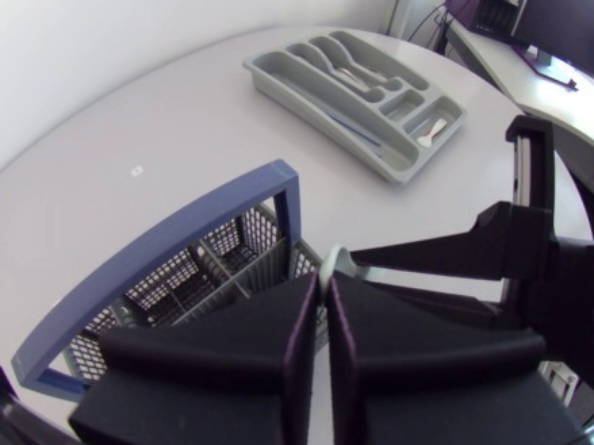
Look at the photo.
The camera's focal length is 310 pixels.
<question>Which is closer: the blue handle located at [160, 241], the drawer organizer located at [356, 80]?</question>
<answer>the blue handle</answer>
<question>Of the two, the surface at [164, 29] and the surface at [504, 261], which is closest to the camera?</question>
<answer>the surface at [504, 261]</answer>
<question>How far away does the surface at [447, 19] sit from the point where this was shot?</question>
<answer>37.8 inches</answer>
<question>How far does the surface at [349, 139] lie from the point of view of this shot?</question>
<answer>16.8 inches</answer>
